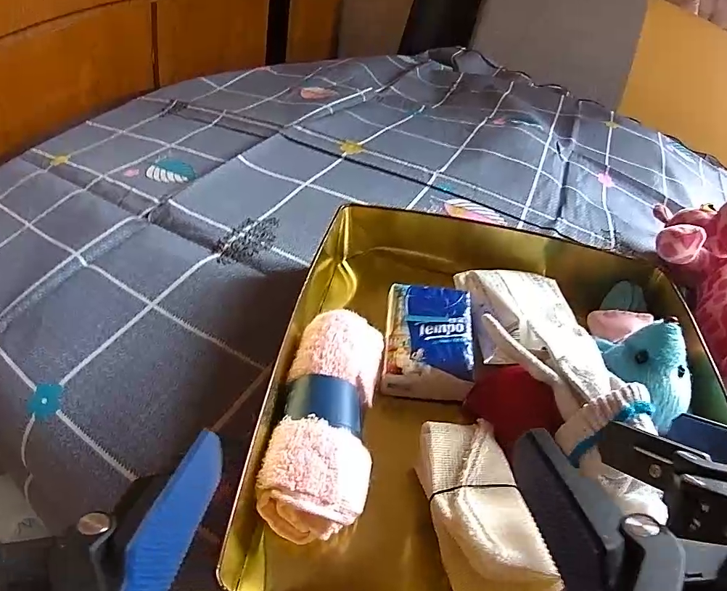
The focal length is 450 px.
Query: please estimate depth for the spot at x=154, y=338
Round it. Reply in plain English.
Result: Depth: 0.27 m.
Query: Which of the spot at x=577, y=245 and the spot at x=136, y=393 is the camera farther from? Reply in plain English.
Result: The spot at x=577, y=245, it's more distant.
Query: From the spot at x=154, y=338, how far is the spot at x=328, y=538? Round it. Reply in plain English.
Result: Somewhere around 0.17 m.
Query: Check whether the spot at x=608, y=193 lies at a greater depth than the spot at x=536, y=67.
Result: no
